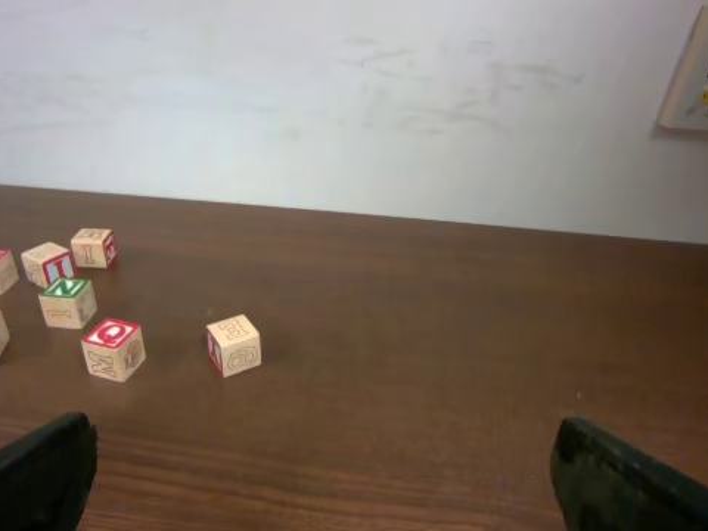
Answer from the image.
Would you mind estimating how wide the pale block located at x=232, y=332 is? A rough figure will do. 4 centimeters or so.
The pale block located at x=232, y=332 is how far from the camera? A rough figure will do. Depth: 35 centimeters.
